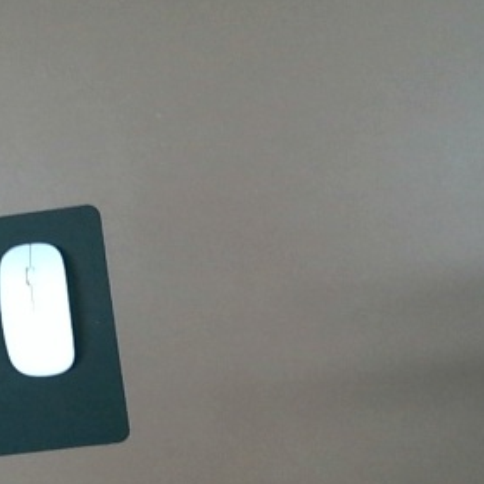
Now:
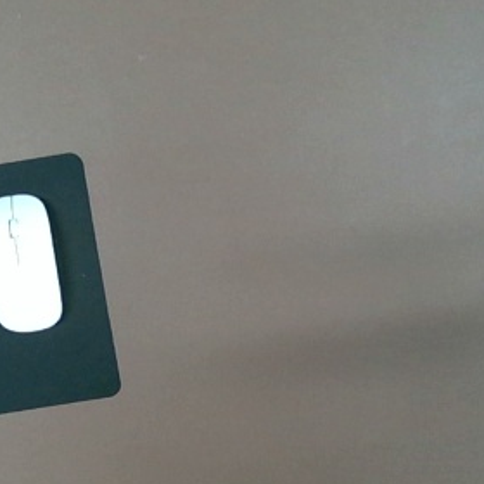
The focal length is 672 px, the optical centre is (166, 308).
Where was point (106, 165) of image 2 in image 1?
[123, 216]
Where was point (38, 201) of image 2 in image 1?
[56, 250]
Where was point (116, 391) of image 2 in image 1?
[125, 437]
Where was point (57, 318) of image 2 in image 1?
[70, 364]
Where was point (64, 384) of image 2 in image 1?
[75, 428]
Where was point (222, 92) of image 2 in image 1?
[237, 149]
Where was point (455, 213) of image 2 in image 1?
[469, 273]
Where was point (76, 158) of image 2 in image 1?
[94, 209]
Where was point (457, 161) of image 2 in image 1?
[471, 221]
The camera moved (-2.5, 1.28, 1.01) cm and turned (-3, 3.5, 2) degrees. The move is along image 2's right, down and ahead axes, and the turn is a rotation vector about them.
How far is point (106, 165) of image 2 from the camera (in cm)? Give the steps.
In image 1: (123, 216)
Lens distortion: small
Corrected for the turn = (123, 216) rotated by (3, -3.5, -2) degrees = (77, 182)
Shift in x = 77 - 106 = -29 px
Pixels from centre = 77 - 166 = -89 px
Depth = (focal length × move right - pixels from centre × move ahead) / shift = (672 × (-2.5) - (-89) × 1.01) / (-29) = (-1680 - (-89.89)) / (-29) = -1590.11 / (-29) = 54.8 cm
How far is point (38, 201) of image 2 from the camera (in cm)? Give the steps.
In image 1: (56, 250)
Lens distortion: small
Corrected for the turn = (56, 250) rotated by (3, -3.5, -2) degrees = (10, 218)
Shift in x = 10 - 38 = -28 px
Pixels from centre = 10 - 166 = -156 px
Depth = (focal length × move right - pixels from centre × move ahead) / shift = (672 × (-2.5) - (-156) × 1.01) / (-28) = (-1680 - (-157.56)) / (-28) = -1522.44 / (-28) = 54.4 cm
